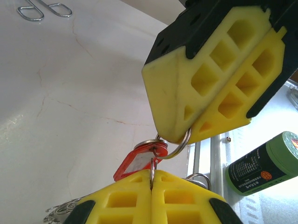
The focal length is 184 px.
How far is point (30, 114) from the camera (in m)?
0.232
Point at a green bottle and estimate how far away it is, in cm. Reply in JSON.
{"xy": [263, 163], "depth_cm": 22.6}
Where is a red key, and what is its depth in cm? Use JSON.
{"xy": [137, 164], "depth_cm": 10.6}
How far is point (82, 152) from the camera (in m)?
0.228
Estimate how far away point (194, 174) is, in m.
0.268
